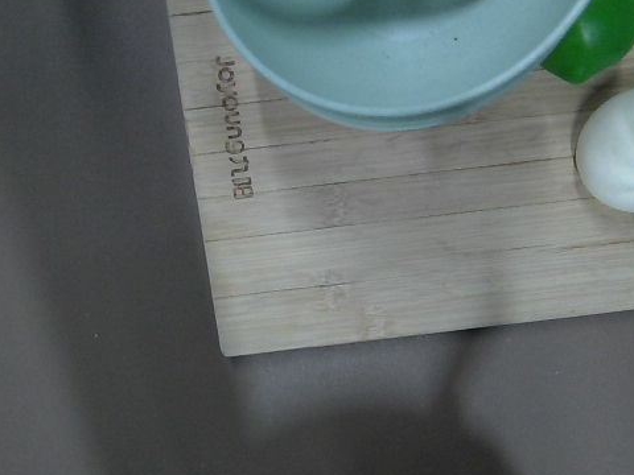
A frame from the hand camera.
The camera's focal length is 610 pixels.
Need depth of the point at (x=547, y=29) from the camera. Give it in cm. The point at (x=547, y=29) sits about 18.4 cm away.
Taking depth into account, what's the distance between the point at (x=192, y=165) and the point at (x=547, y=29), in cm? Roughly 18.7 cm in a straight line.
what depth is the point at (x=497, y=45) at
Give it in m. I'd estimate 0.217 m.
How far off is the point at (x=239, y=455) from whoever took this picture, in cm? 35.5 cm or so.
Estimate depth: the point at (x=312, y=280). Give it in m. I'd estimate 0.322 m.
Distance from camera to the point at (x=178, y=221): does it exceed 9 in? yes
